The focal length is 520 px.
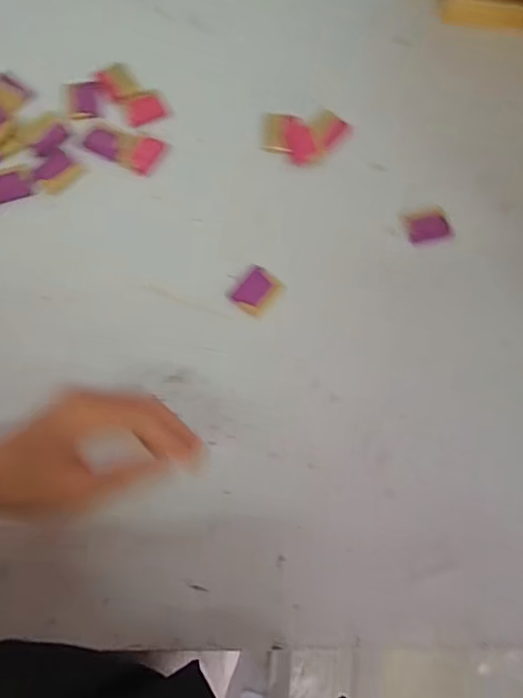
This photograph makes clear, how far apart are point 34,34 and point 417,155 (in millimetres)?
403

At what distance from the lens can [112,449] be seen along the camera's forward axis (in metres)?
0.305

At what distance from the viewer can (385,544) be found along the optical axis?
0.395m

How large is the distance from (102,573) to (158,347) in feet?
0.633

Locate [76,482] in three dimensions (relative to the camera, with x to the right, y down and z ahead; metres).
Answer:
(-0.108, 0.078, 0.300)

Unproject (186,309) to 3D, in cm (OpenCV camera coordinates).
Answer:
(-7.0, -3.7, 48.6)

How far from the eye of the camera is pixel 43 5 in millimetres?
530

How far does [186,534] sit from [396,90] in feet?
1.545

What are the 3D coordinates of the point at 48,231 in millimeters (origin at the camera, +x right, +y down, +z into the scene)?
(-191, -106, 464)

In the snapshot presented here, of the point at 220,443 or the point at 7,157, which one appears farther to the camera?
the point at 7,157

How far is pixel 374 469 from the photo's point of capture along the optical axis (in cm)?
41.3

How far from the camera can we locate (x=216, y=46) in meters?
0.537

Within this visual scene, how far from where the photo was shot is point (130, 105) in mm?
503

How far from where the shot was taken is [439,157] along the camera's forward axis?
1.635ft

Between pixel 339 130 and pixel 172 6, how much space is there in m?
0.226

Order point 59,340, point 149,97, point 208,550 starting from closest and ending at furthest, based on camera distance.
point 208,550
point 59,340
point 149,97

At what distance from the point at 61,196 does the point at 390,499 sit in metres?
0.391

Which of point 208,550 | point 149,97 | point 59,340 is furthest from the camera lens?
point 149,97

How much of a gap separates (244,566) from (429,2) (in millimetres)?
576

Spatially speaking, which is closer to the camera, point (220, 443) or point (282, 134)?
point (220, 443)

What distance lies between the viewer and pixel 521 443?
431 mm

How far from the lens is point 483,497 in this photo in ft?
1.469
